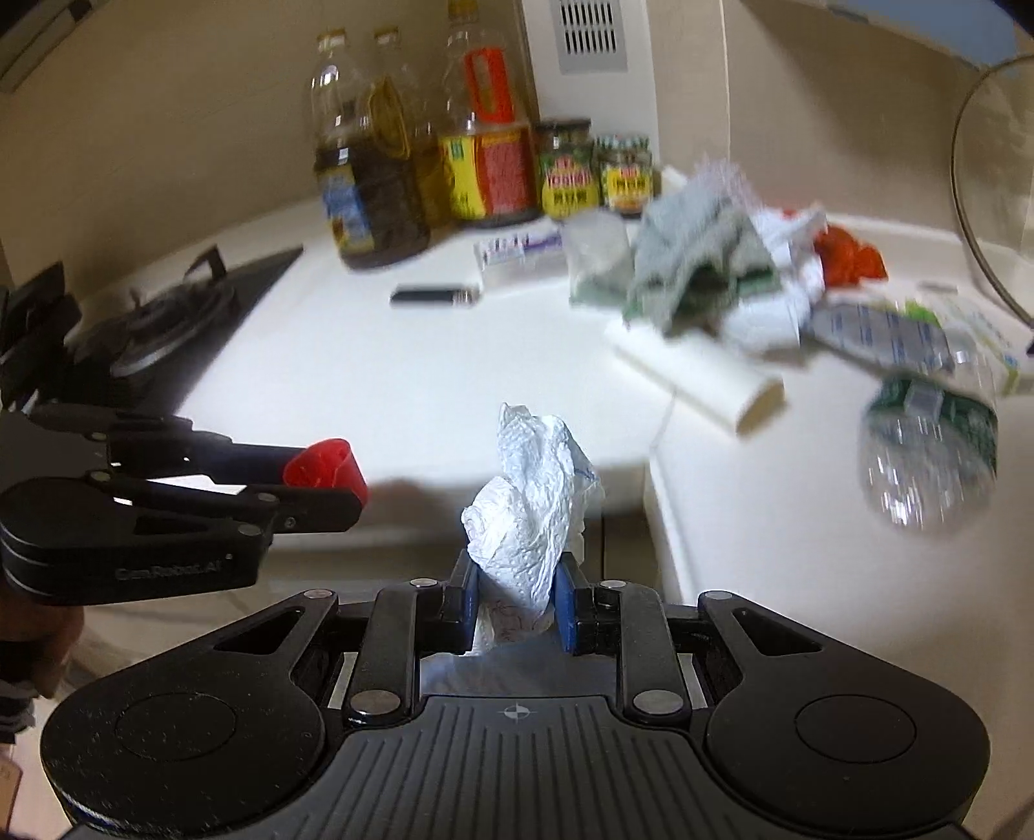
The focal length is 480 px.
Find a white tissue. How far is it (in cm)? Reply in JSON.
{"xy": [525, 517], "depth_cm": 12.9}
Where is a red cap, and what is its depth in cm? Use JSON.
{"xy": [328, 462], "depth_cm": 19.8}
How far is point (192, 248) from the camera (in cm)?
70.1
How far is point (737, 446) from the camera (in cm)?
23.4
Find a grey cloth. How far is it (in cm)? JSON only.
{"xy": [702, 254], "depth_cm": 23.3}
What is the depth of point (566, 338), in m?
0.333
